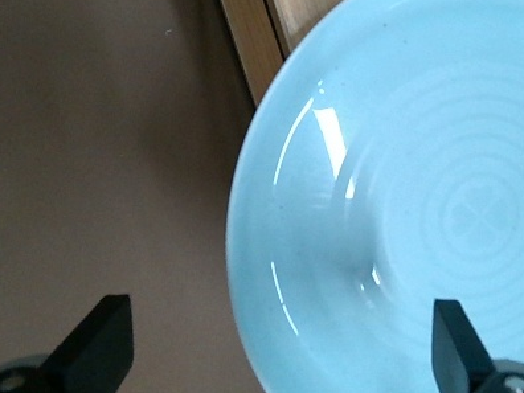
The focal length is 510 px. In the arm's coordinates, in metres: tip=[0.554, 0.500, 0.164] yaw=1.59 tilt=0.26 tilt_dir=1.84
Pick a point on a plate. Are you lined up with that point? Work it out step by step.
Plate: at (486, 135)
Going straight down, the gripper lands at: (286, 310)
Error right in the picture ≈ 0.073 m
Error up in the picture ≈ 0.054 m
Picture right, in the arm's axes = (cos(yaw), sin(yaw)) = (cos(1.59), sin(1.59)) = (-0.019, 1.000)
Picture up, in the arm's axes = (-sin(yaw), cos(yaw)) = (-1.000, -0.019)
Move = error right · picture right + error up · picture up = 0.073 · (-0.019, 1.000) + 0.054 · (-1.000, -0.019) = (-0.055, 0.072) m
Goal = tip + move = (0.554, 0.500) + (-0.055, 0.072) = (0.499, 0.572) m
Length of the move = √((-0.055)² + 0.072²) = 0.091 m
Lined up (within 0.02 m)? 0.091 ≥ 0.02, so no
